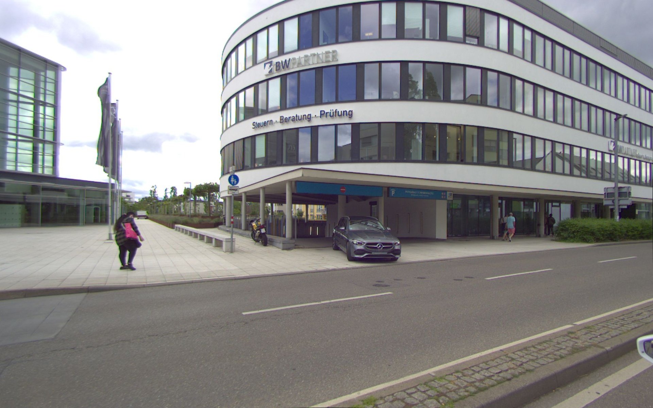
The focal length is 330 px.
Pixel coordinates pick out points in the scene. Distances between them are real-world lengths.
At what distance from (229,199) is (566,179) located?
26974mm

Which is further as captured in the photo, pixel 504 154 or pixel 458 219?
pixel 458 219

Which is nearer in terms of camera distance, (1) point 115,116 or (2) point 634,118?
(1) point 115,116

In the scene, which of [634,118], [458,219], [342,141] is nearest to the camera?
[458,219]

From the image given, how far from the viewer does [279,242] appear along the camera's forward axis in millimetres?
14350

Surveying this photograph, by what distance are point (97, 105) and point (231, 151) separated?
10.0 meters

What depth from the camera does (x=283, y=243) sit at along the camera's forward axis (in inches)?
566

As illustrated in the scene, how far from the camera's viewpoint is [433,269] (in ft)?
29.9

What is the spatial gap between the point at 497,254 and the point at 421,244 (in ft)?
10.8

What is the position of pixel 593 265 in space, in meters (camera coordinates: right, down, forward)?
(7.70, 1.66, 9.75)

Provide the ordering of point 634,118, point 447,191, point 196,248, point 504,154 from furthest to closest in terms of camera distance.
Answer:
point 634,118, point 504,154, point 447,191, point 196,248

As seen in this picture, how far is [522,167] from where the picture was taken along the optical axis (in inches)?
912

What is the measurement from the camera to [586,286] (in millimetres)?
6839

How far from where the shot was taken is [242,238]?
15.5 metres

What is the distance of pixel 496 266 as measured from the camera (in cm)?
964

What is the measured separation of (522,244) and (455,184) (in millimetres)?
4306

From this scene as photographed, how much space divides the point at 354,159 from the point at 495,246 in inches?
365

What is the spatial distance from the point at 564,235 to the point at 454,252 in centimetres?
1229

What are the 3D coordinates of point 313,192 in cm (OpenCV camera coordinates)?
(-122, -104, 2713)

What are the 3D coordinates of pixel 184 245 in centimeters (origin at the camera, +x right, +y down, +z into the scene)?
(-548, 142, 1274)

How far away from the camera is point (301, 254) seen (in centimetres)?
1151

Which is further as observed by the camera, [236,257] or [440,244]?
[440,244]

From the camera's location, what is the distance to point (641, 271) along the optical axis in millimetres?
8791
